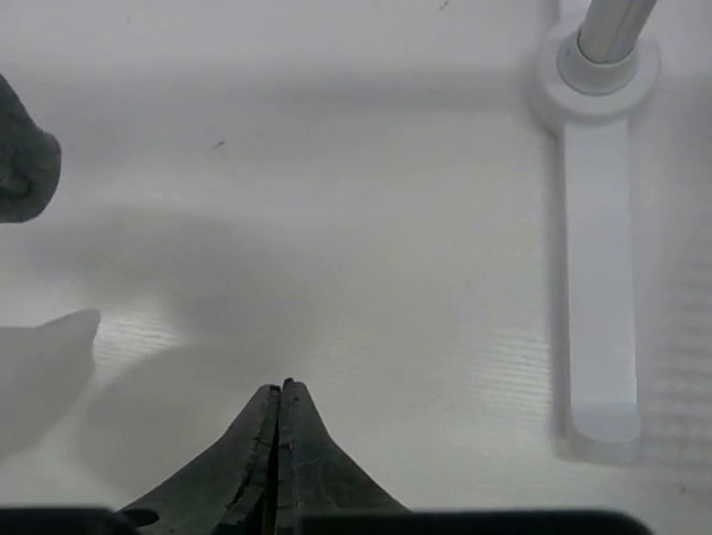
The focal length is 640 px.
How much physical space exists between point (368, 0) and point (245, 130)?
100 mm

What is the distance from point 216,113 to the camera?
0.358 meters

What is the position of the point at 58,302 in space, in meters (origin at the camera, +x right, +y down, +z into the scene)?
(-0.165, 0.019, 0.340)

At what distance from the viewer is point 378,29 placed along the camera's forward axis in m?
0.361

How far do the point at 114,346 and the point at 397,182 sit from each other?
6.88 inches

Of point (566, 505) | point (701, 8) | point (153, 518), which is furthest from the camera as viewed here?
point (701, 8)

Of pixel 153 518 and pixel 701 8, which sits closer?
pixel 153 518

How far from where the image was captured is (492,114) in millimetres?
345

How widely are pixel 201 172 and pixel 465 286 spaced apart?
6.12 inches

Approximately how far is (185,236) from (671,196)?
9.80 inches

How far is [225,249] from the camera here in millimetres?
340

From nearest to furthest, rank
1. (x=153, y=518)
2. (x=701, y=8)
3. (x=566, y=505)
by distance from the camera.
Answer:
(x=153, y=518)
(x=566, y=505)
(x=701, y=8)

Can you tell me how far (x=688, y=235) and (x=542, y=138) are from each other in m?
0.085

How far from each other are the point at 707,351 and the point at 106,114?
0.340m

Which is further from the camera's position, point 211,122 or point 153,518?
point 211,122

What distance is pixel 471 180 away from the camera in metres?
0.338

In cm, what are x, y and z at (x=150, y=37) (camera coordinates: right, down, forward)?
(-12.1, -13.4, 37.3)

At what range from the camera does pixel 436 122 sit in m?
0.347

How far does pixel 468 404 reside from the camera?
31.2 cm

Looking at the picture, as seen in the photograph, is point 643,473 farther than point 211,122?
No

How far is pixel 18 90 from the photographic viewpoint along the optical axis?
0.373 metres

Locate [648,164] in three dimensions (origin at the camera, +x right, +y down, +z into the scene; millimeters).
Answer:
(145, -51, 332)

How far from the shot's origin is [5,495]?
1.043 ft
